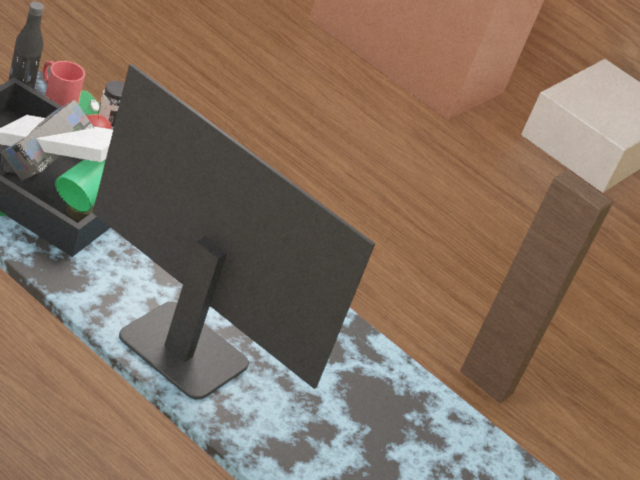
**Question:** If you measured straight from the box at [31, 150] to the mug at [63, 81] with a ruler, what would you get? Round it.
**Answer:** I get 1 foot.

**Question:** I want to know how far the bottle at [28, 48] is from the camera. Round it.
**Answer:** It's roughly 11 feet from the lens.

**Question:** So how far away from us is the box at [31, 150] in this picture? Round it.
**Answer:** 10 feet from the camera.

**Question:** Measure the bottle at [28, 48] to point [4, 160], straight line. Round it.
**Answer:** That's roughly 1 foot.

**Question:** Judging from the image, how far is point [5, 124] from the cup at [80, 184]? Round it.
**Answer:** Approximately 1 foot.

